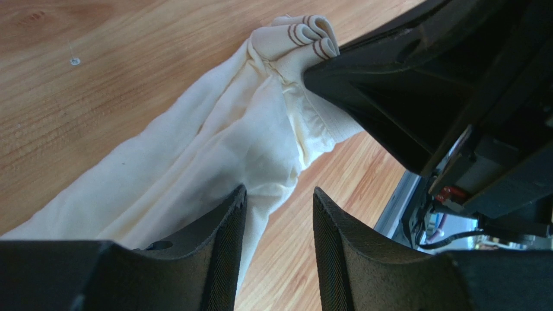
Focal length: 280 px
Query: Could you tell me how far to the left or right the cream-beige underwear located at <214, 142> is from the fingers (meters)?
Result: 0.031m left
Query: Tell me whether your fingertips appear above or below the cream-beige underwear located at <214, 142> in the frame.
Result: below
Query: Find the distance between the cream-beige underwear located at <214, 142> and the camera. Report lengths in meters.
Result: ~0.133m
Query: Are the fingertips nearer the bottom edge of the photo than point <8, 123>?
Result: yes
